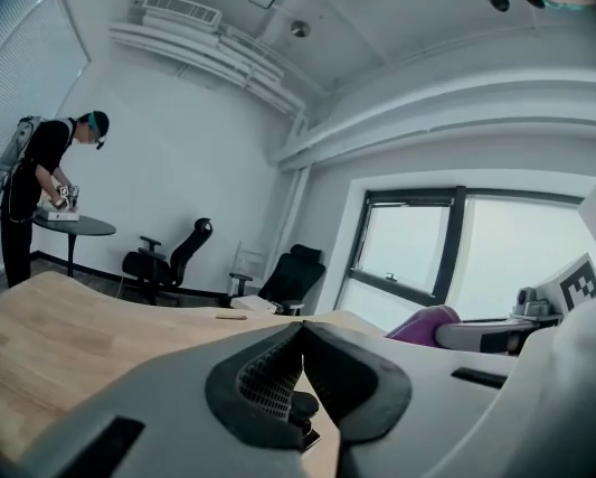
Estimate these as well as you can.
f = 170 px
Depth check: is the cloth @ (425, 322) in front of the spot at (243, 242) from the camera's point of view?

Yes

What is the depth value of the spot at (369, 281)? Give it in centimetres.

Approximately 147.7 cm

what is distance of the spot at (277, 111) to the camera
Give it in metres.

Approximately 2.119 m

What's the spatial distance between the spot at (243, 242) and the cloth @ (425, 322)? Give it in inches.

Approximately 84.3 in

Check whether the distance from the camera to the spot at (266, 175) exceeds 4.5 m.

No

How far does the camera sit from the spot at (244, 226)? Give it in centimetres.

Approximately 210.3 cm

